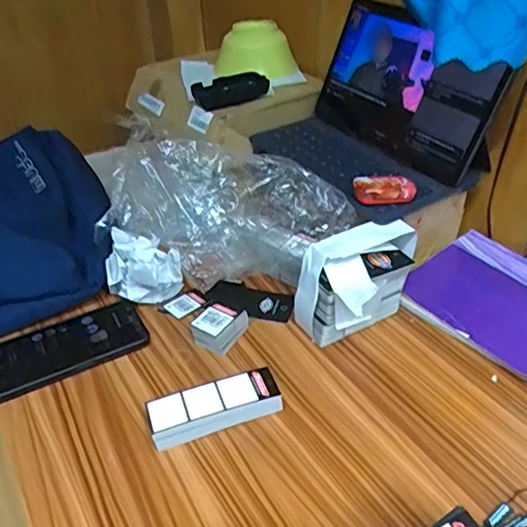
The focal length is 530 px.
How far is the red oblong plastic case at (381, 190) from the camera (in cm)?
60.8
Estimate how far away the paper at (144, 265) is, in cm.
62.1
